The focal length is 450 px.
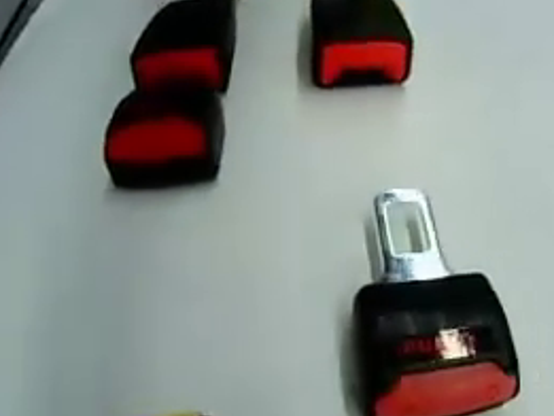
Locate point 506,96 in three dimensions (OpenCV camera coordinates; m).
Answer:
(0.123, -0.063, 0.219)

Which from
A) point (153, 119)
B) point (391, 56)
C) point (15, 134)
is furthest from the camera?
point (15, 134)

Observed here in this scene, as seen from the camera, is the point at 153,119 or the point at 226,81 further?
the point at 226,81

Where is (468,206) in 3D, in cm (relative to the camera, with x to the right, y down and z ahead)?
(8.2, 0.0, 18.3)

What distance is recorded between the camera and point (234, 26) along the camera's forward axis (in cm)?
24.3

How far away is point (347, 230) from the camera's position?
0.600 ft

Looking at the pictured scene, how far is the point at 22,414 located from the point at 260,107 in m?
0.183

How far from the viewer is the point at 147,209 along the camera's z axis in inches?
7.83

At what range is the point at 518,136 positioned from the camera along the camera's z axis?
202 mm

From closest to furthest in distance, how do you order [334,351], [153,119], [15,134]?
[334,351] → [153,119] → [15,134]

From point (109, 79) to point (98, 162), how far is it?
66 millimetres

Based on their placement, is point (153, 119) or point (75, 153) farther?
point (75, 153)

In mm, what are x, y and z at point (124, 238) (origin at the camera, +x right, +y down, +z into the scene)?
(-68, 13, 192)

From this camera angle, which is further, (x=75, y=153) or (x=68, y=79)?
(x=68, y=79)

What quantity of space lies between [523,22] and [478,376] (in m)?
0.252

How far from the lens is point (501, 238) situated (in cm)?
17.3

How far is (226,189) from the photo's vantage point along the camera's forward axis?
20.0 cm

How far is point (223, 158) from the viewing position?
21.0cm

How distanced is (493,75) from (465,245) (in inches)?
4.62

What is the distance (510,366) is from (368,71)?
155 mm

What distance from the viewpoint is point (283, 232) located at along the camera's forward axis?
0.186m

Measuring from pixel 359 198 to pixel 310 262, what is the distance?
0.120 ft

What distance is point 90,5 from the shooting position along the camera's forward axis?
1.034 feet
